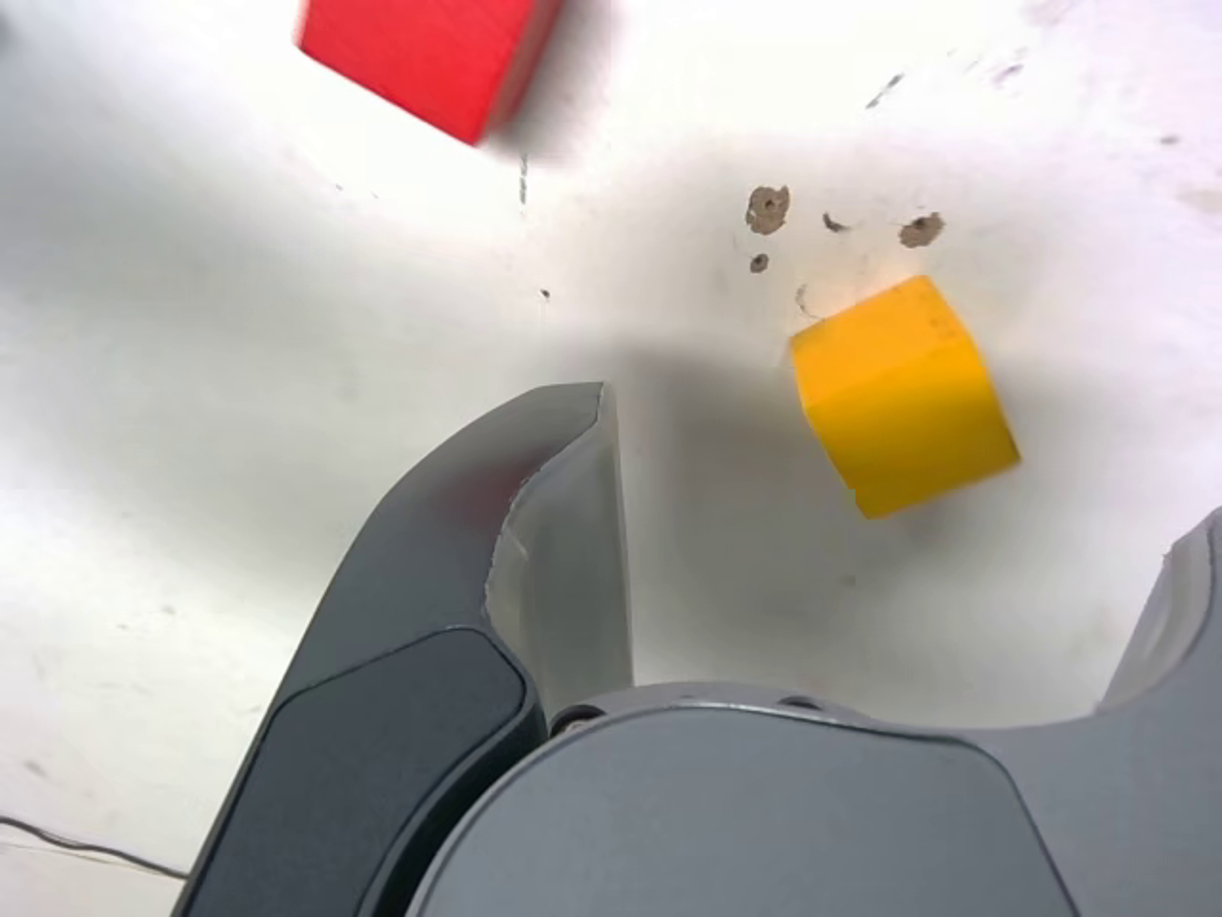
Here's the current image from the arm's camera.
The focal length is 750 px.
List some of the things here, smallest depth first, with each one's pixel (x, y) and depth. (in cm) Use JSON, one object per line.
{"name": "red block", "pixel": [463, 67], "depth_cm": 14.6}
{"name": "yellow block", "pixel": [896, 390], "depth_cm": 17.2}

